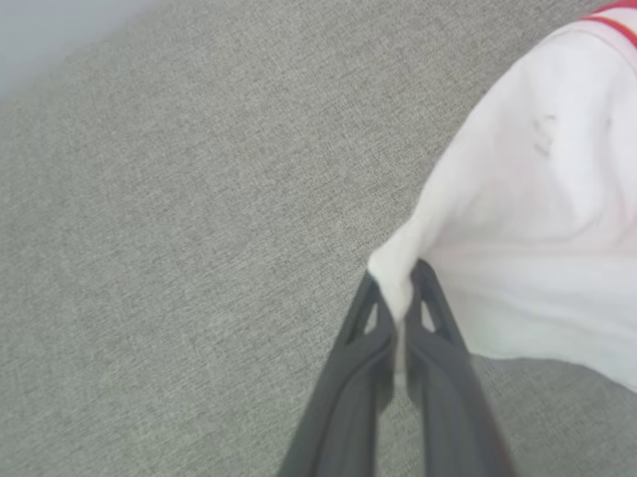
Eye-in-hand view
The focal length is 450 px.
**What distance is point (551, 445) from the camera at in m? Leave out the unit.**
0.136

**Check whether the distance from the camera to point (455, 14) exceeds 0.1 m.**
Yes

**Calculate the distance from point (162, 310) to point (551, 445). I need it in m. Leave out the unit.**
0.161

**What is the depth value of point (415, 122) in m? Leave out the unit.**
0.192

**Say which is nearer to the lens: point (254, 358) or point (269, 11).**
point (254, 358)

